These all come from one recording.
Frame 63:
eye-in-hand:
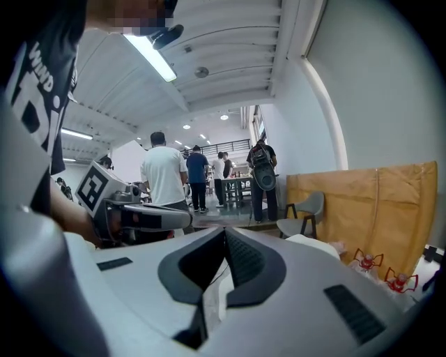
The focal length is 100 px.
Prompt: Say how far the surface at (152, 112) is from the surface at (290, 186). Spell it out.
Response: three hundred fifty-six centimetres

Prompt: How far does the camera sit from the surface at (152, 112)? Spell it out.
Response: two hundred thirteen centimetres

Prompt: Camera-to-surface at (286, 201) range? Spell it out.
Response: one hundred eighty-seven centimetres

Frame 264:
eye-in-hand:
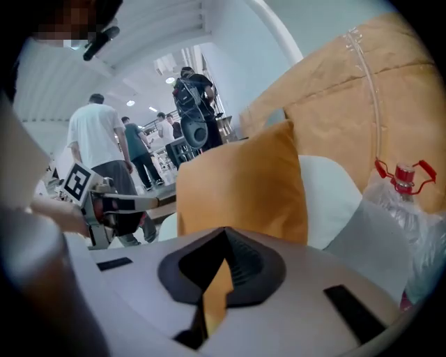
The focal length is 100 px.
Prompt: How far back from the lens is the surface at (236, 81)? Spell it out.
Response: one hundred twenty-three centimetres

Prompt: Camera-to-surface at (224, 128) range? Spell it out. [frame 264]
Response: one hundred eighty centimetres

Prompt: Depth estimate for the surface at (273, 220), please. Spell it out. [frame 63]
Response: one hundred seventy-three centimetres

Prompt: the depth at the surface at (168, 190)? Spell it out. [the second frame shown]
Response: one hundred seventy-nine centimetres

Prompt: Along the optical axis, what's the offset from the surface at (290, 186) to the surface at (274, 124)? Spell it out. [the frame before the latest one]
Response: fifty-seven centimetres

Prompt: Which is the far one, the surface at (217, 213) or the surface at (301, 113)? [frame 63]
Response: the surface at (217, 213)

